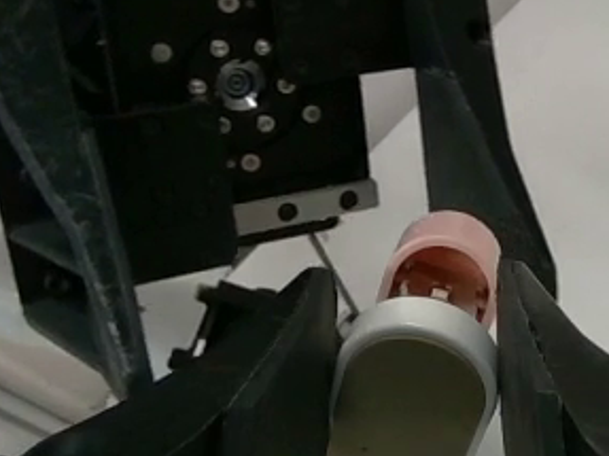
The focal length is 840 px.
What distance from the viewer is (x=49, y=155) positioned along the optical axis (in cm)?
19.9

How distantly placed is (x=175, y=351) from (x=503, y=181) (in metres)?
0.312

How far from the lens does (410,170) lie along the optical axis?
757 mm

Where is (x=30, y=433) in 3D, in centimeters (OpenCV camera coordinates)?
(-24.9, 18.9, 83.7)

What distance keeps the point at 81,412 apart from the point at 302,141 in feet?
2.132

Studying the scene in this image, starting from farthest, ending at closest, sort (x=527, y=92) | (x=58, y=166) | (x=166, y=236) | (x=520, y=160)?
(x=527, y=92) → (x=520, y=160) → (x=166, y=236) → (x=58, y=166)

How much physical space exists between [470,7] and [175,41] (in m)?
0.084

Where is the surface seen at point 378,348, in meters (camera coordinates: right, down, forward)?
(0.009, 0.015, 0.103)

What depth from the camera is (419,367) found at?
0.316ft

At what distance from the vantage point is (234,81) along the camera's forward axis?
249mm

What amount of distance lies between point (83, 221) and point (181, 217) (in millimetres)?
54

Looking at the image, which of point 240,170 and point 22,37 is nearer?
point 22,37

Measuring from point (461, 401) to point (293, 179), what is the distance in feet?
0.589

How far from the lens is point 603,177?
1.860 ft

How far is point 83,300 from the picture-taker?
229 millimetres

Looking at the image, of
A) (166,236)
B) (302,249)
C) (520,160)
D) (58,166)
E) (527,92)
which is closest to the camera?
(58,166)

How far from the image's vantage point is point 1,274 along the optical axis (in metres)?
0.515

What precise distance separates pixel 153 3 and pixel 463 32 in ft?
0.285

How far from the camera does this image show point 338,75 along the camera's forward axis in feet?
0.813

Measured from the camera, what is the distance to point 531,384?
93 mm

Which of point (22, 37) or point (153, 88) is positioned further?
point (153, 88)

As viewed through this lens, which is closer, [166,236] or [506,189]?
[506,189]

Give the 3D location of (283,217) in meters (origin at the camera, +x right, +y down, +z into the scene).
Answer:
(-0.006, -0.003, 0.259)
